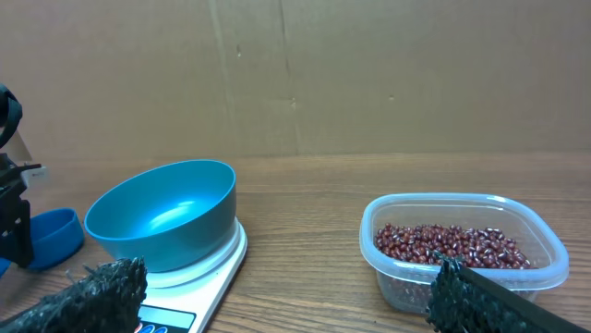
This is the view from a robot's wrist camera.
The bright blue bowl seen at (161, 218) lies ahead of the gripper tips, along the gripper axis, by 26.7 cm.
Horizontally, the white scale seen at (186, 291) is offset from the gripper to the left.
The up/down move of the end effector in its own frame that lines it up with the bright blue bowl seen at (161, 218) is 16.4 cm down.
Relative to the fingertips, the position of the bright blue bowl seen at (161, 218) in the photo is higher.
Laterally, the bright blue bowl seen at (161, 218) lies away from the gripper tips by 18.2 cm to the left.
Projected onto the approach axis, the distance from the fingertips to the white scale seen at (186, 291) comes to 15.7 cm.
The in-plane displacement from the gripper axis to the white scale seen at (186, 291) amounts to 11.3 cm to the left and 18.0 cm down.
